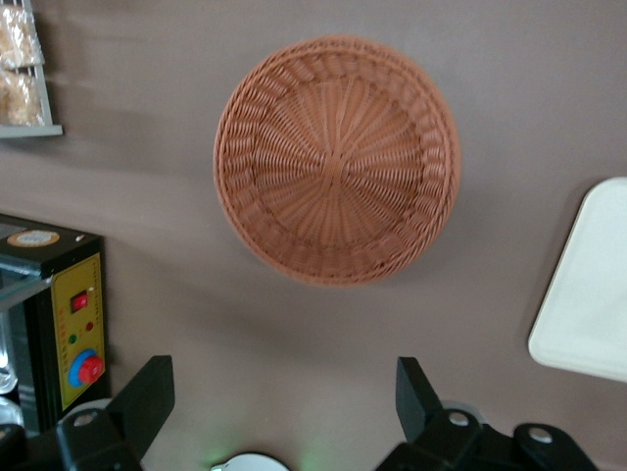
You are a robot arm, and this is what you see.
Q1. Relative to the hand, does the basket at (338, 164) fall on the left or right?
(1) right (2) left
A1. 1

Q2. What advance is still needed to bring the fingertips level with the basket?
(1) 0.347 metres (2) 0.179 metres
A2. 1

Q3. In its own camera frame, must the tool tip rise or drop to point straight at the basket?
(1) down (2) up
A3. 2

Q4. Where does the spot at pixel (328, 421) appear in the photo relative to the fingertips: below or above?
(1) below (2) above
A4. 1

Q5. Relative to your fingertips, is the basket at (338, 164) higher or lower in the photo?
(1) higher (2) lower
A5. 1

